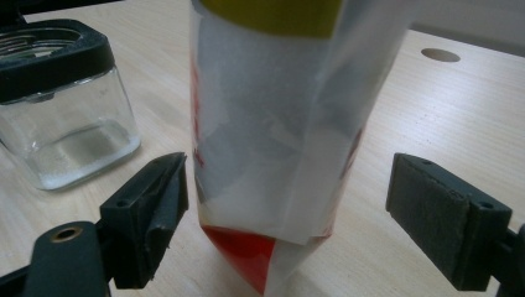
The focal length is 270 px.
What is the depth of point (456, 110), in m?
0.27
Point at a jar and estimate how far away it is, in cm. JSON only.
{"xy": [61, 116], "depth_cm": 15.5}
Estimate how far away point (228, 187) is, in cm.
8.3
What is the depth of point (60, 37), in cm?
16.9
